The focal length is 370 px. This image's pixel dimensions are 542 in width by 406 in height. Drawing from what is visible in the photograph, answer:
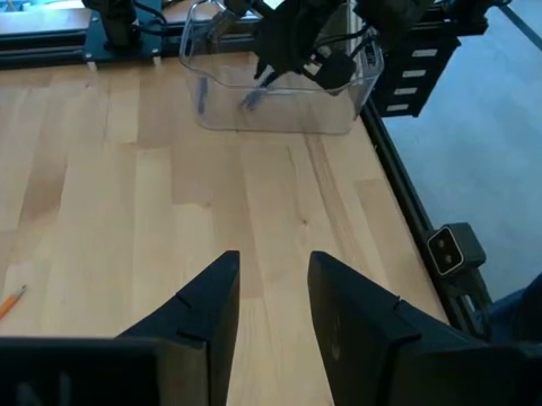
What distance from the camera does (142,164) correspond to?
1.610 ft

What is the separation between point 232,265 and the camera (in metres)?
0.092

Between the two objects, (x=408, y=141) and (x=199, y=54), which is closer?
(x=199, y=54)

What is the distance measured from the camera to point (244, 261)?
42.2cm

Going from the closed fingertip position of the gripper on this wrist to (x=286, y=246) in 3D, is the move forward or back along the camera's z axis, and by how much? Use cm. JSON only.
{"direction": "forward", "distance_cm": 32.7}

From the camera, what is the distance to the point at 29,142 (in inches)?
19.57

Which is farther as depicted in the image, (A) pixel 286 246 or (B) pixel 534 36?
(B) pixel 534 36

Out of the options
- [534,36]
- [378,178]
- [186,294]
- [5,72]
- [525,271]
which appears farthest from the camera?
[534,36]

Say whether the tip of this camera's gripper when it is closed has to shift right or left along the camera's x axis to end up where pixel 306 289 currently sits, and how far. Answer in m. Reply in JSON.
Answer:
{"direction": "right", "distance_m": 0.037}

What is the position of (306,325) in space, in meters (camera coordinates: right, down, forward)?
(0.037, 0.129, 0.386)

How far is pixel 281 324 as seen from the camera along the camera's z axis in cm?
38.4

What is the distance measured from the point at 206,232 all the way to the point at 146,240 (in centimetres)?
7.2

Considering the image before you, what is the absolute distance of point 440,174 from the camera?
159.8 cm

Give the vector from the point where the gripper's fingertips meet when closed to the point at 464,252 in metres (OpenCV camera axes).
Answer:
(0.195, 0.030, 0.276)

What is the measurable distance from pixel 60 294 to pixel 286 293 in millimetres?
248

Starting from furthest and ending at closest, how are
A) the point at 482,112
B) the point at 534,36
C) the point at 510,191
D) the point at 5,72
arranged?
the point at 534,36 → the point at 482,112 → the point at 510,191 → the point at 5,72

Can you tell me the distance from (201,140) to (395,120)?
1441 millimetres

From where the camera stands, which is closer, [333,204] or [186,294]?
[186,294]

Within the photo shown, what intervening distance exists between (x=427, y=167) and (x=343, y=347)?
5.497 feet

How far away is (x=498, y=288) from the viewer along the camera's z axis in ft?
4.331

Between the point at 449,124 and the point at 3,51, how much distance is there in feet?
5.776

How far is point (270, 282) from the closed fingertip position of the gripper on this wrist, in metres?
0.307

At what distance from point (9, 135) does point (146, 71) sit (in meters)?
0.233

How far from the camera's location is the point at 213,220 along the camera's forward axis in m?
0.449

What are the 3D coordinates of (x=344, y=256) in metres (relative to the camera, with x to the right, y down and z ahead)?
(0.085, 0.063, 0.435)

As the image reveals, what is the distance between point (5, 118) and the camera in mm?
520

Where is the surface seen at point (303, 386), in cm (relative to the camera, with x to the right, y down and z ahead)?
(3.0, 17.7, 35.3)
